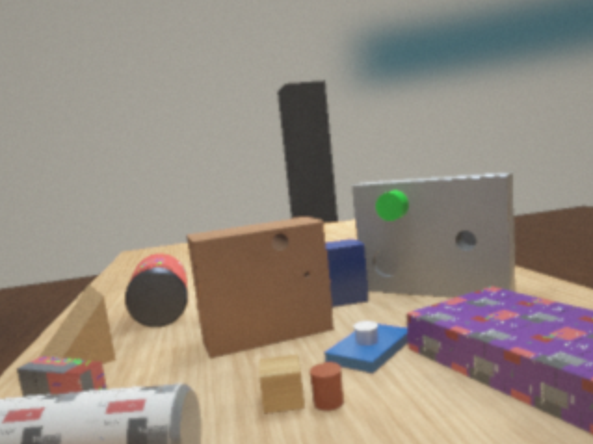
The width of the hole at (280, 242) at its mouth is 0.7 in.
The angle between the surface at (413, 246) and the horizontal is 90°.
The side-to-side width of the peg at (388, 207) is 1.4 in.
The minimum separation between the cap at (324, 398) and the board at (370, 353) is 1.7 in.
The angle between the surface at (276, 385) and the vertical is 1°.
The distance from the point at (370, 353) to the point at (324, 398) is 3.1 in.
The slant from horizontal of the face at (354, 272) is 90°.
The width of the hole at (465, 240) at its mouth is 0.9 in.
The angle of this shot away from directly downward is 83°.
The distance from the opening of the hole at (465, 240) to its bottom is 1.1 in.
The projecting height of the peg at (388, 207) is 0.8 in.
